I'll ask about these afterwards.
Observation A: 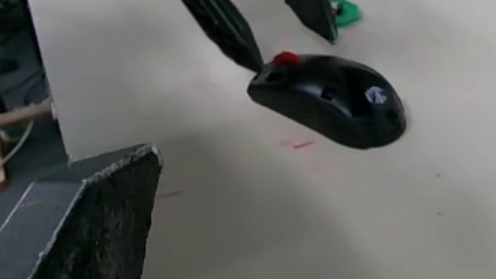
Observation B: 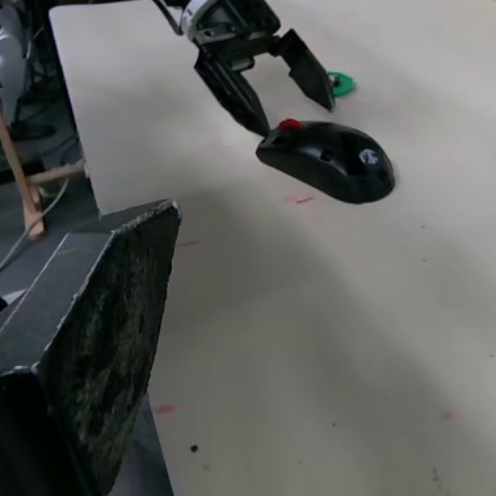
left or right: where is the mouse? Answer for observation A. Right
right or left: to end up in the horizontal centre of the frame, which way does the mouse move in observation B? Left
